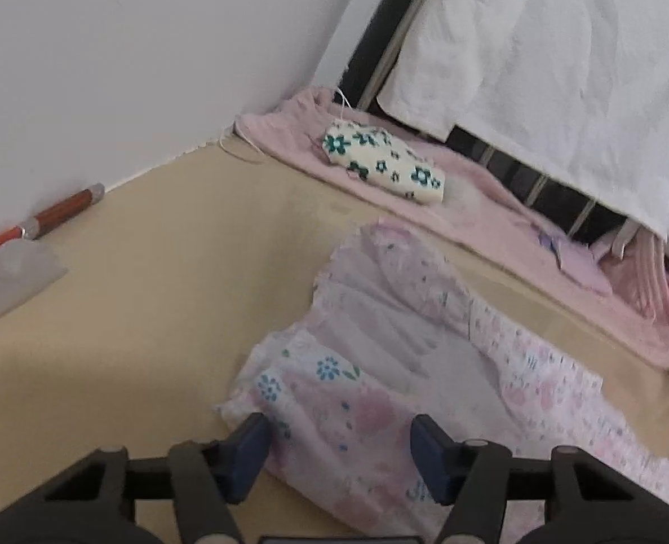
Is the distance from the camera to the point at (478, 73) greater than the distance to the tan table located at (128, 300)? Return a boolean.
true

